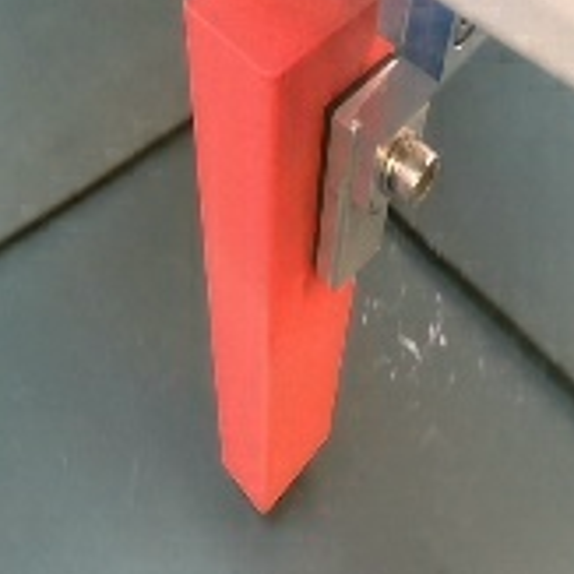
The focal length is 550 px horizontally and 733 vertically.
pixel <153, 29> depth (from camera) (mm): 337
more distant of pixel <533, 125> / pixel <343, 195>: pixel <533, 125>
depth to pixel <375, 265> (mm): 302
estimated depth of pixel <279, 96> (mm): 105
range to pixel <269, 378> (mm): 159
